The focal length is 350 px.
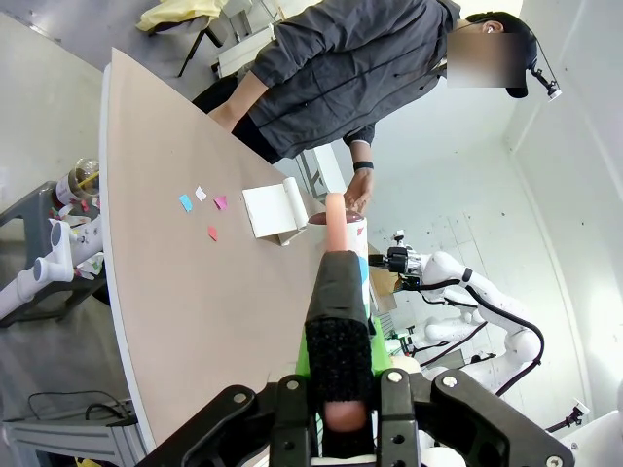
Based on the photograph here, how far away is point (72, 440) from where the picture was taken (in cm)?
44.0

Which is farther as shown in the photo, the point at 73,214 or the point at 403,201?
the point at 403,201

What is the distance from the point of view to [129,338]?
0.306 meters

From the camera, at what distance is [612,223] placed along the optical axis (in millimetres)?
1985

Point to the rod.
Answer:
(336, 224)

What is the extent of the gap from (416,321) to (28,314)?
3.552m

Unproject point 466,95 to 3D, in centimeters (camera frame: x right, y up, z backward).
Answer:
(149.4, 157.9, -309.9)

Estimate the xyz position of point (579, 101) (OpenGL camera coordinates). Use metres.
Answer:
(1.891, 1.092, -1.886)

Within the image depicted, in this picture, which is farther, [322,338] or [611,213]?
[611,213]

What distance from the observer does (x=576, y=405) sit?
635 millimetres

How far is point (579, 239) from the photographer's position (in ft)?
8.692

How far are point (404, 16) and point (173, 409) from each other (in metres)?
0.940

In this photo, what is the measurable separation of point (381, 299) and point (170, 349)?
242.4cm

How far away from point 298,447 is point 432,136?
411.6 centimetres

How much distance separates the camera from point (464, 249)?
4.013m

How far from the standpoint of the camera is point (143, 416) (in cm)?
28.2

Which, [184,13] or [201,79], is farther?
[201,79]

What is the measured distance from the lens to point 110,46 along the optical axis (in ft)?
4.956
